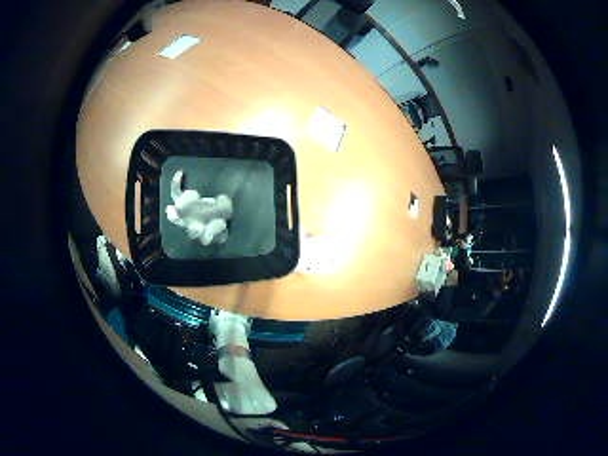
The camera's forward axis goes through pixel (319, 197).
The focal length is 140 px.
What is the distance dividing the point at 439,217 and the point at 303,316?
53.00 inches

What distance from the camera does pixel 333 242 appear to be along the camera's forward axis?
493mm

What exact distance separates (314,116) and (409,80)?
257.5 centimetres

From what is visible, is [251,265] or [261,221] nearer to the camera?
[251,265]

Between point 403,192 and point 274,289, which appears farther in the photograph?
point 403,192

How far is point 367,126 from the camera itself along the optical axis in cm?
65.2

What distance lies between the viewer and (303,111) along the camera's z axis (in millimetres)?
465

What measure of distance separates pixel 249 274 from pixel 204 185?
24.7 cm

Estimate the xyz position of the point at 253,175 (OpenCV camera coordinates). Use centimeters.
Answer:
(-18.8, -5.5, 36.6)

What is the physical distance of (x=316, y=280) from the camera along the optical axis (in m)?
0.445

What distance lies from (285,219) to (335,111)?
49.0 cm

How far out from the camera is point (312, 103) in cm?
48.8

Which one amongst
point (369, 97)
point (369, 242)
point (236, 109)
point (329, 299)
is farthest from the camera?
point (369, 97)

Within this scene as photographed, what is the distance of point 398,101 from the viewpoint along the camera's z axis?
2195 mm

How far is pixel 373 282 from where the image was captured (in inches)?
23.74

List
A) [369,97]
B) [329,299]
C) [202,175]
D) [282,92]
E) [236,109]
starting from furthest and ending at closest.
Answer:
1. [369,97]
2. [329,299]
3. [282,92]
4. [236,109]
5. [202,175]

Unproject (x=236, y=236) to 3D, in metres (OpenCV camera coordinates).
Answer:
(-0.225, 0.107, 0.331)

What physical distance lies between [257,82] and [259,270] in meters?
0.572

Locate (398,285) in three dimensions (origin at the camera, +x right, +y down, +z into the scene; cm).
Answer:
(48.8, 57.6, 73.8)

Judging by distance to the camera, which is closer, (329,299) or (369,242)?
(329,299)

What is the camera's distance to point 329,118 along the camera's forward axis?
527 millimetres

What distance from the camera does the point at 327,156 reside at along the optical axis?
50.8 centimetres

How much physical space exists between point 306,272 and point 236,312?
260 mm
